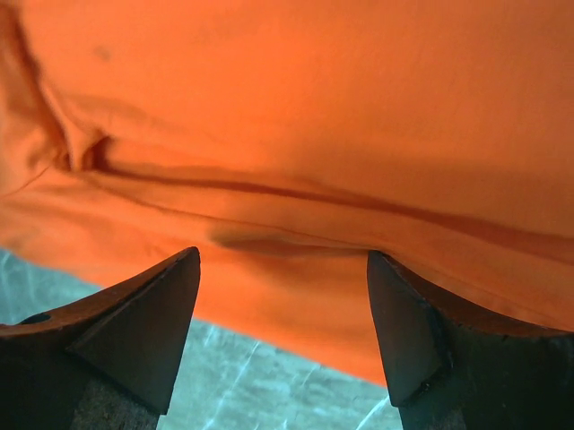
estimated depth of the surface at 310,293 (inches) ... 6.7
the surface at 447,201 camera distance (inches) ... 5.2
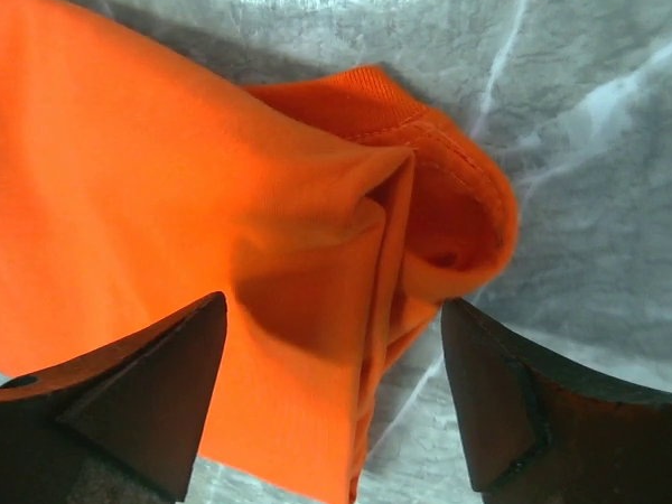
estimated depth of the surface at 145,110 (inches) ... 5.2
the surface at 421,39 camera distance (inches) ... 4.4
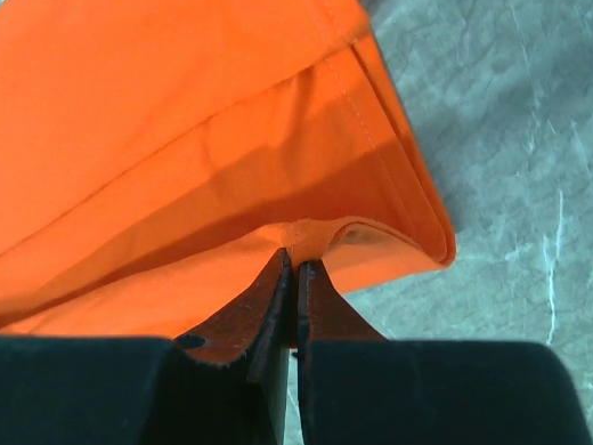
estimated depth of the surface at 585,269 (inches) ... 7.5
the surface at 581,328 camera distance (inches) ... 8.0
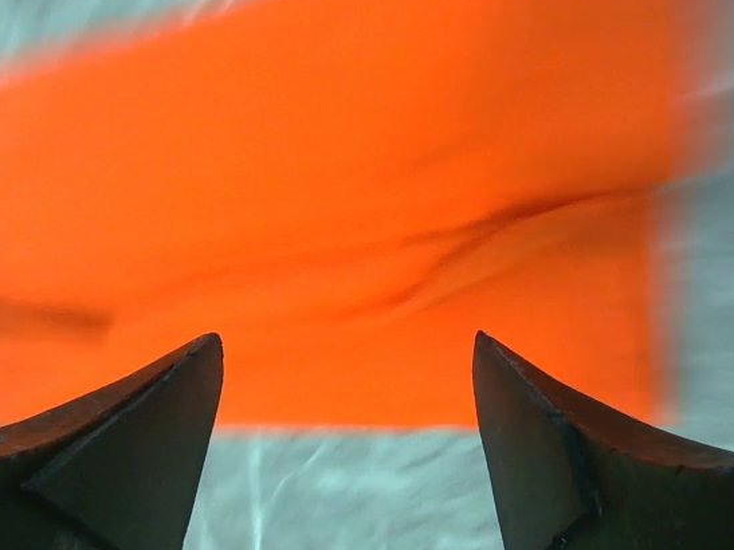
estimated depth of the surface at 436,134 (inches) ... 8.4
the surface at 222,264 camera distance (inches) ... 10.3
